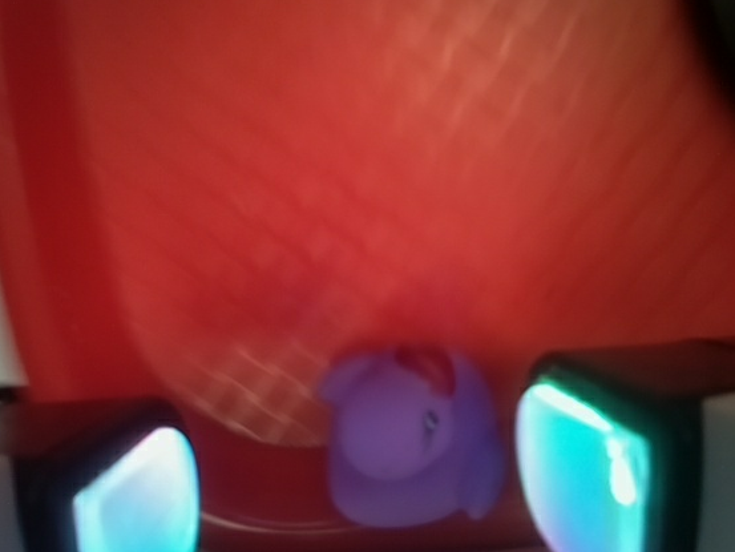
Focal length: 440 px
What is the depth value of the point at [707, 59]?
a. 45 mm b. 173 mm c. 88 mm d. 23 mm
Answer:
c. 88 mm
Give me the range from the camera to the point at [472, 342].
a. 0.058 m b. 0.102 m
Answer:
b. 0.102 m
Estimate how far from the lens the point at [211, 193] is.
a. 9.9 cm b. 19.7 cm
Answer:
a. 9.9 cm
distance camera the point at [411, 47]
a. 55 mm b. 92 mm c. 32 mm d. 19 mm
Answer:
b. 92 mm
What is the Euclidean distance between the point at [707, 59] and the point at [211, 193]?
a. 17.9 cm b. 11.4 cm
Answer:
b. 11.4 cm
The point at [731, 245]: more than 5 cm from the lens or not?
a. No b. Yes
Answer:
b. Yes
